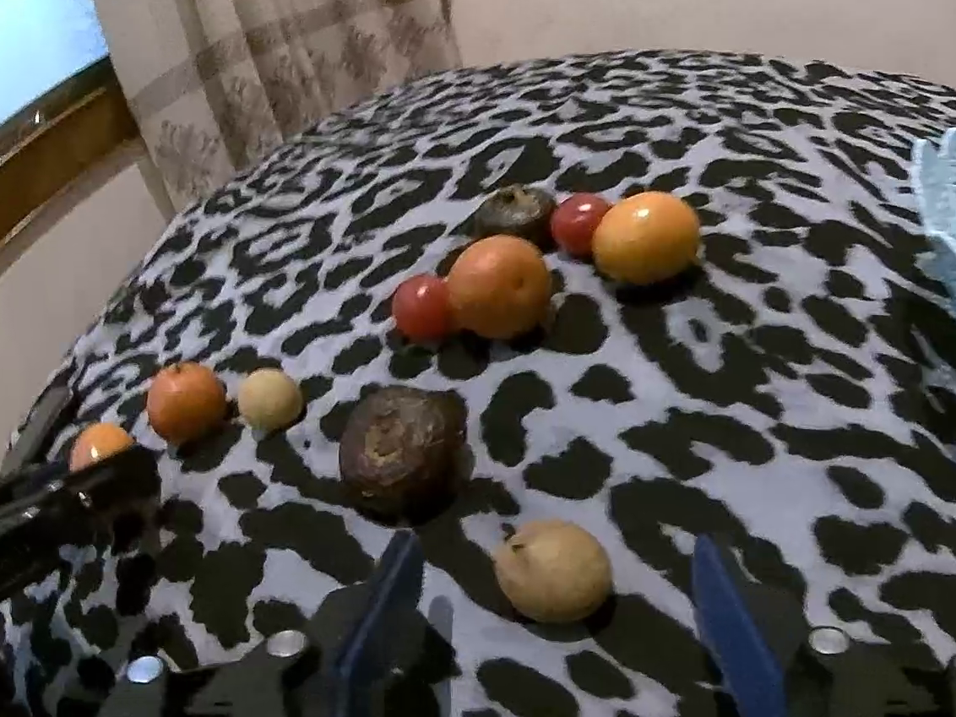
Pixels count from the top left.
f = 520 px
Q1. Which is smaller in the real world: the pale pear-like fruit @ (553, 570) or the brown wrinkled fruit @ (401, 452)?
A1. the pale pear-like fruit

Q2. I'm trying to figure out the layout here. Is the brown wrinkled fruit @ (401, 452) on the left or the right of the pale pear-like fruit @ (553, 570) in the photo?
A2. left

Q3. With the brown wrinkled fruit @ (401, 452) as the reference, is the pale pear-like fruit @ (553, 570) down or up on screen?
A3. down

